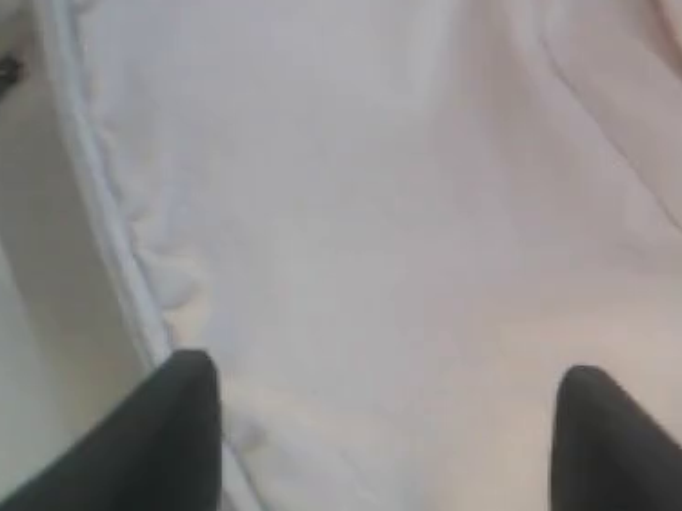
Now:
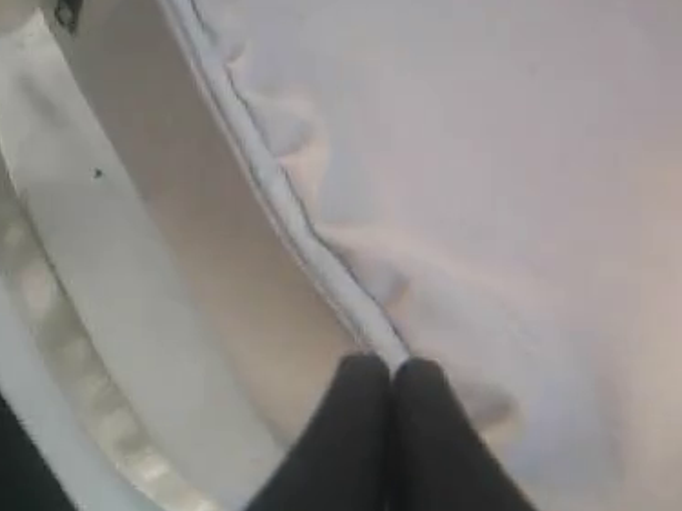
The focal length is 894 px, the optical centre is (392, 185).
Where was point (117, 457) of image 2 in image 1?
out of view
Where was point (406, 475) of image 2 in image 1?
on the gripper
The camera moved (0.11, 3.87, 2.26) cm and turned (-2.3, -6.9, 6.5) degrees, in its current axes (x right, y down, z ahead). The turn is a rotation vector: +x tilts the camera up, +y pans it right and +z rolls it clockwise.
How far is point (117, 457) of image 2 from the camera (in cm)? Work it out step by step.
In image 1: out of view, so can't triangulate
Estimated depth ≈ 35.2 cm
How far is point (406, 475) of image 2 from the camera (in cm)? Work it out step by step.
In image 1: it moves with the camera, so can't triangulate
Estimated depth ≈ 9.0 cm
